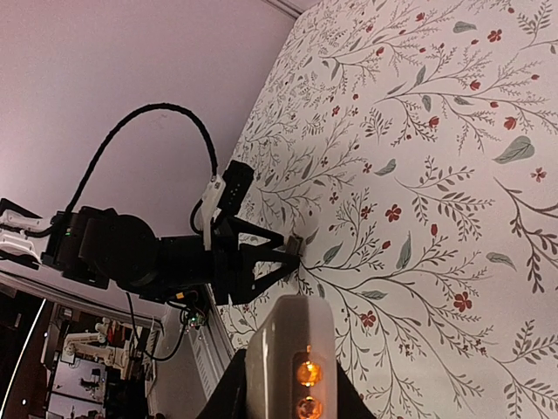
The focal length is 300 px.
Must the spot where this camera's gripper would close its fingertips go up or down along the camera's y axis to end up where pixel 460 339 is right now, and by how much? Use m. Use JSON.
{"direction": "down", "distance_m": 0.035}

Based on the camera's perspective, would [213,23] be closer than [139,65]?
No

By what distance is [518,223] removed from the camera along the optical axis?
153 mm

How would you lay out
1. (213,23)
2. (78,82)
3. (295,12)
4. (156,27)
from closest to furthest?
(78,82), (156,27), (213,23), (295,12)

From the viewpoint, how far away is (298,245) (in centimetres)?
36.6

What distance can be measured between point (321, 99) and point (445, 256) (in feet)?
1.068

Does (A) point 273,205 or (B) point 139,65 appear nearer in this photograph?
(A) point 273,205

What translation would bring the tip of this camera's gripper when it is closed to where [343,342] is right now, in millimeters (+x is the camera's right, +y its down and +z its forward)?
(57, 70, 158)

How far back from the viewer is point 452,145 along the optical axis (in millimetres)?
217

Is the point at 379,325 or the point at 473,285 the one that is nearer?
the point at 473,285

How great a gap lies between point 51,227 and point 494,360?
0.434 m

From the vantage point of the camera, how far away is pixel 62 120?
59.1cm

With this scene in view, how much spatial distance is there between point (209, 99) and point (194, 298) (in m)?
0.498

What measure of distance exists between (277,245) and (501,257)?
0.919 ft

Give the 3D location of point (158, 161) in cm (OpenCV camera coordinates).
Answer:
(-31.8, -12.1, 72.7)

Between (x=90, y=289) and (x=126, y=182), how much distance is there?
0.338 m

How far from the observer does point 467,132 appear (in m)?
0.207

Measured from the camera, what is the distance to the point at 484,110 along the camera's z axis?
0.196 metres

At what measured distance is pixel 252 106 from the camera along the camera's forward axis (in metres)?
0.787

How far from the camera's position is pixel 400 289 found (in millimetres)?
222

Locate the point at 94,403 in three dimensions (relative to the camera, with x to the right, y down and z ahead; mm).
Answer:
(-2267, 2379, 2595)

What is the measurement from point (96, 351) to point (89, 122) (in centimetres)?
109.4

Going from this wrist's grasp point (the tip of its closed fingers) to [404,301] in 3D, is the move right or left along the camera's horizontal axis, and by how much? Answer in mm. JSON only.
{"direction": "right", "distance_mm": 97}

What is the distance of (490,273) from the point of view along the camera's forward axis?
0.528 ft

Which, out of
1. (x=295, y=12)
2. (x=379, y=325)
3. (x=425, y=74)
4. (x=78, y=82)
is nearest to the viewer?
(x=379, y=325)

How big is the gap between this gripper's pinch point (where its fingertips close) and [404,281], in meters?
0.161

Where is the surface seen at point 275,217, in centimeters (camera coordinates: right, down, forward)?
(-0.7, 1.4, 44.0)
